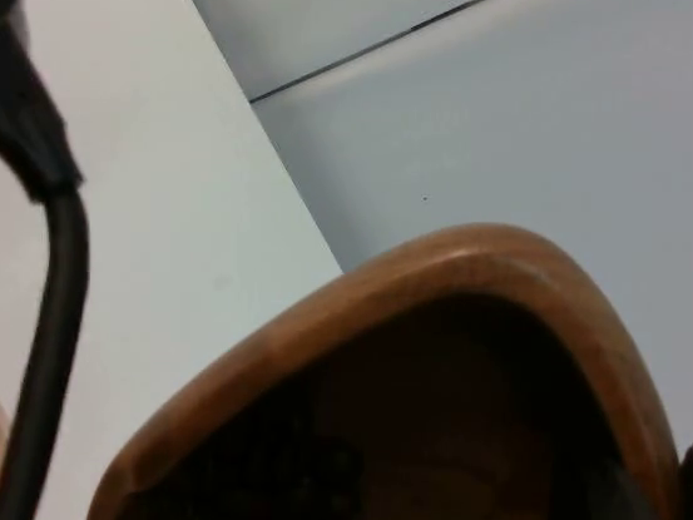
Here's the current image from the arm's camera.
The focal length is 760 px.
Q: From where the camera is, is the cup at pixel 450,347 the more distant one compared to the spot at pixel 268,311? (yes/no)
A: no
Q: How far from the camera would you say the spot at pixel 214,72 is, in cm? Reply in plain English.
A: Looking through the camera, the spot at pixel 214,72 is about 52.0 centimeters away.
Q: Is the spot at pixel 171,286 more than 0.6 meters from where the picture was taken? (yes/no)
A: no
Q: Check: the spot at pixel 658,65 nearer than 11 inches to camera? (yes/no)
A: no
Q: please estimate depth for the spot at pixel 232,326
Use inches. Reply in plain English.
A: Seen from the camera, the spot at pixel 232,326 lies at a depth of 19.2 inches.
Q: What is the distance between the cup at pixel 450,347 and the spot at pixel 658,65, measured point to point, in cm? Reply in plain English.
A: A straight line from the cup at pixel 450,347 to the spot at pixel 658,65 would be 37.8 centimeters long.
